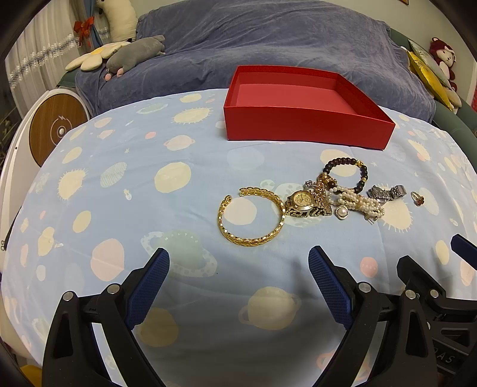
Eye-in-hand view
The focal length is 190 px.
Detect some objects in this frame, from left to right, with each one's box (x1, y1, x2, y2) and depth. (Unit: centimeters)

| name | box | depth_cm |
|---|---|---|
| red box | [224, 65, 395, 150] | 29.8 |
| gold wristwatch | [285, 173, 334, 217] | 15.3 |
| dark bead bracelet | [323, 157, 368, 194] | 17.1 |
| pearl bracelet | [327, 185, 385, 223] | 15.6 |
| silver wristwatch | [367, 185, 406, 204] | 16.0 |

